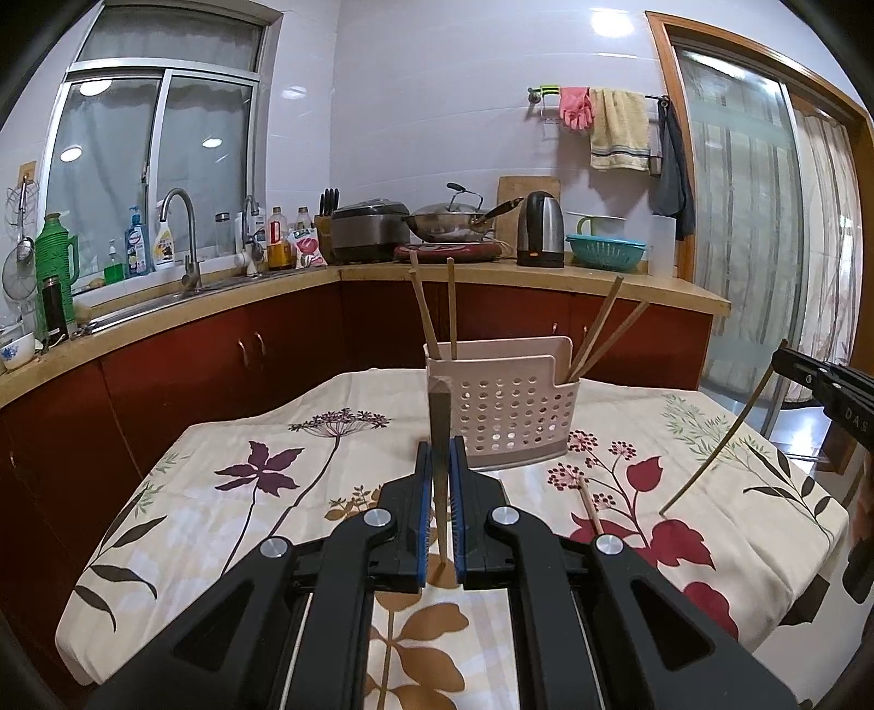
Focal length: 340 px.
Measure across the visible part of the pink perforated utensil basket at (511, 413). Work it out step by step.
Real span: about 15.9 cm
Opposite edges: (501, 339), (507, 466)
Apparent span = sqrt((507 - 501)^2 + (466 - 339)^2) = 127 px
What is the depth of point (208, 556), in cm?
24.4
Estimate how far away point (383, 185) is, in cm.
147.7
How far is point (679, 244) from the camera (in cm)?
98.9
